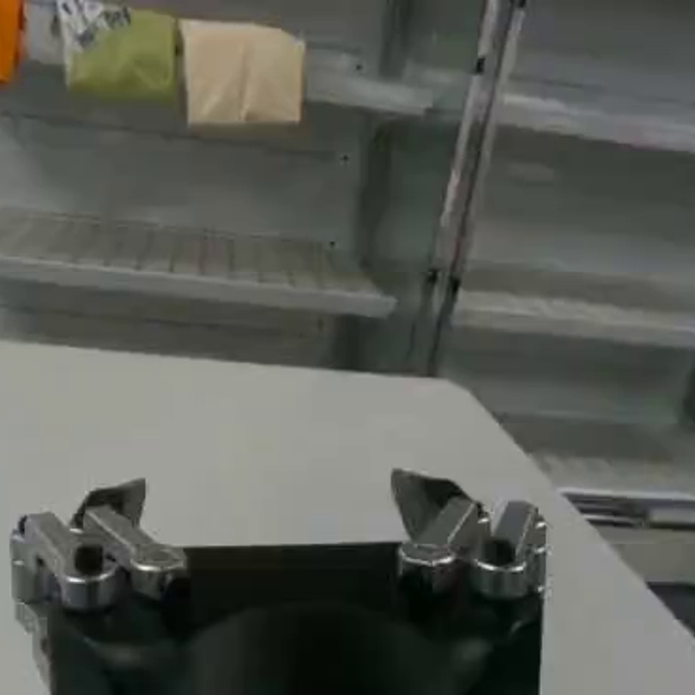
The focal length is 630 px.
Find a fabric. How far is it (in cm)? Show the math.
Location: (244, 59)
Endpoints: (186, 72), (303, 72)
Size in the image = 303 - 186 = 117 px
True size: about 18.9 cm
Depth = focal length * true size / size in the image = 630 * 18.9 / 117 = 101.8 cm
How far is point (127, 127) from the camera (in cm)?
136.6
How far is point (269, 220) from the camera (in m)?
1.457
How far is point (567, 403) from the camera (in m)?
1.645
